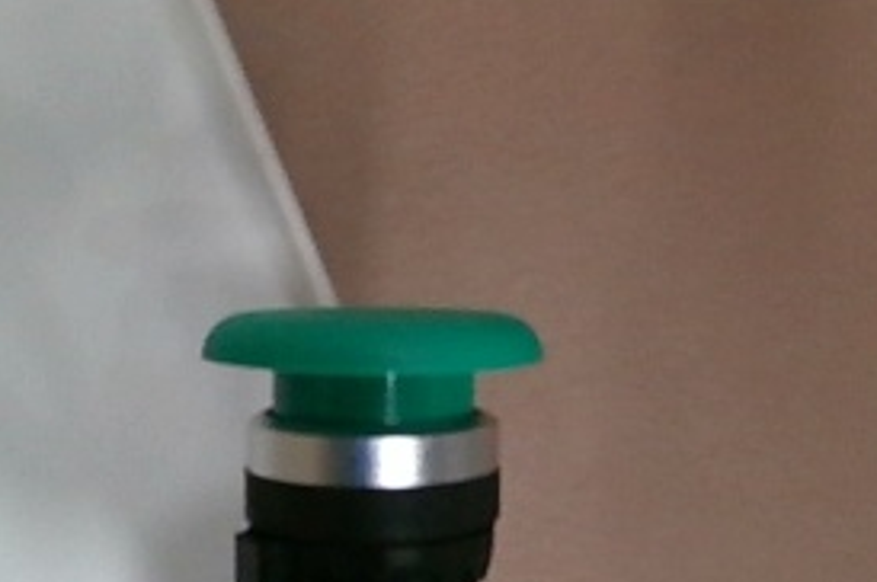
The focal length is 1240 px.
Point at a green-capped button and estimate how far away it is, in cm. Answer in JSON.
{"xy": [353, 369], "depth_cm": 13.6}
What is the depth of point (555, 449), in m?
0.29
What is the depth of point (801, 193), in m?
0.30
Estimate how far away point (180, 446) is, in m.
0.25
